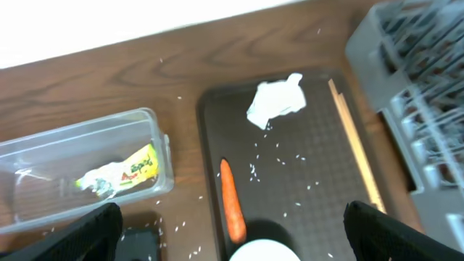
Query: Loading items starting from the right side of the image, is the carrot located at x=232, y=199 loaded before or after the green-yellow wrapper located at x=119, y=172?
Result: before
Query: Scanning the photo from the right edge inward, does the green-yellow wrapper located at x=119, y=172 show up later than the carrot located at x=232, y=199?
Result: yes
